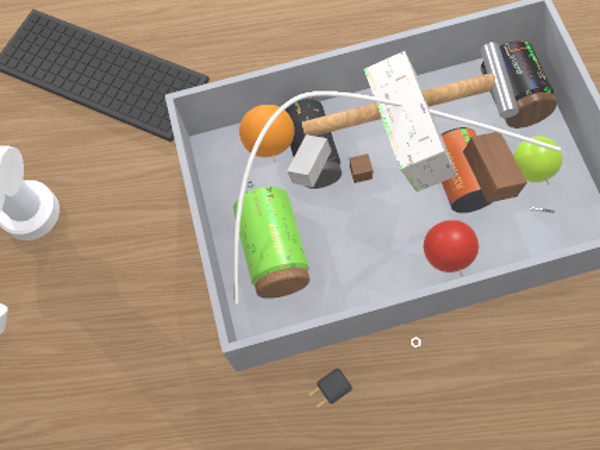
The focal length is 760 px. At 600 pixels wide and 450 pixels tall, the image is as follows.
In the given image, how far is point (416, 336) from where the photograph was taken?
3.564 feet

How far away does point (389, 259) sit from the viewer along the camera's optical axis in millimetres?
1129

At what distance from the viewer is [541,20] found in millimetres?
1168

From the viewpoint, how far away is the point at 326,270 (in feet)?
3.71

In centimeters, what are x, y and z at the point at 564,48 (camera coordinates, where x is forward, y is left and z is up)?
(111.8, -39.2, 26.2)

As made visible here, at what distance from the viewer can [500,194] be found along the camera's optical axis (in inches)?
41.40

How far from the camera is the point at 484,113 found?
3.959ft

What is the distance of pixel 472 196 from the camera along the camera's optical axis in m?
1.08

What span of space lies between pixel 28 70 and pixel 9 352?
0.48m

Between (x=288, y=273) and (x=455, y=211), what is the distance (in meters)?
0.27

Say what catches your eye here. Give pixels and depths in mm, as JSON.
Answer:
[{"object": "block", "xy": [494, 167], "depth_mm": 1048}, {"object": "hammer", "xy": [434, 97], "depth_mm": 1085}, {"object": "keyboard", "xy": [95, 71], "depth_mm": 1278}, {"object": "plug", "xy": [333, 386], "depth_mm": 1053}]

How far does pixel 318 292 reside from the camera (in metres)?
1.12

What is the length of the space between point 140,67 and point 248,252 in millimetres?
408

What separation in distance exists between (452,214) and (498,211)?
69mm

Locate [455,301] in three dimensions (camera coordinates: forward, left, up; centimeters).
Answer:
(105.0, -21.3, -10.5)
